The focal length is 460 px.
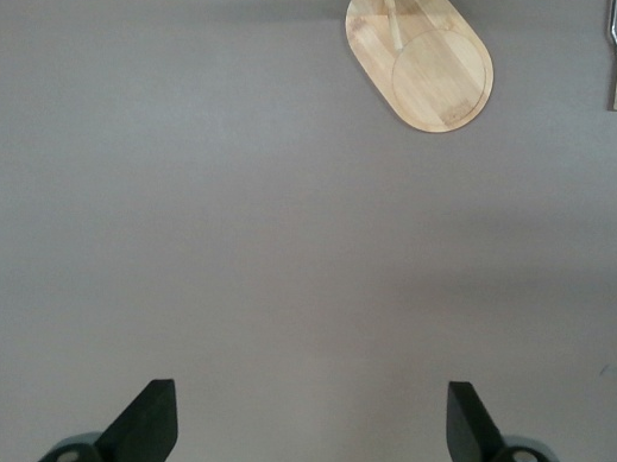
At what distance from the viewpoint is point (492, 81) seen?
580 millimetres

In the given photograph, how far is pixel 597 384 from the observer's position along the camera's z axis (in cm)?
62.7

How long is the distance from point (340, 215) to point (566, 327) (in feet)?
1.163

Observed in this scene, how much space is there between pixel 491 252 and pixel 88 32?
2.030ft

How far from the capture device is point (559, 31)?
0.565 m

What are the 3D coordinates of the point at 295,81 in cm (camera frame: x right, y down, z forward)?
(-1.6, -19.8, 61.2)

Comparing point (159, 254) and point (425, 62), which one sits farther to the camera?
point (159, 254)

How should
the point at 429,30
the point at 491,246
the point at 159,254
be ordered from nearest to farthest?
the point at 429,30, the point at 491,246, the point at 159,254

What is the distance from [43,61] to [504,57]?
2.016 feet

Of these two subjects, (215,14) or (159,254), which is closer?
(215,14)

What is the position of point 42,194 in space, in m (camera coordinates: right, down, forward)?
(-0.376, -0.052, 0.675)

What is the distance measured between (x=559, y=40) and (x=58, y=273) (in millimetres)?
758

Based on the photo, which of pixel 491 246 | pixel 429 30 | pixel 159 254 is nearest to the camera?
pixel 429 30

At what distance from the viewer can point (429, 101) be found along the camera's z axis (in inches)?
23.19

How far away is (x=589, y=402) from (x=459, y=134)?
1.406ft

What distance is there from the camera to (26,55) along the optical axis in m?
0.647

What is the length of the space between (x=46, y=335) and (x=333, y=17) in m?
0.615

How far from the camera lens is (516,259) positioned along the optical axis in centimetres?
61.4

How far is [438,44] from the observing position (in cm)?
57.6

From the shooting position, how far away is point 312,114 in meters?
0.617

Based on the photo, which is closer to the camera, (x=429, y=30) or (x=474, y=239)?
(x=429, y=30)

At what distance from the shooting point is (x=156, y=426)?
141 millimetres

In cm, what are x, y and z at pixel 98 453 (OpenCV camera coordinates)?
(-5.3, 5.7, 12.0)
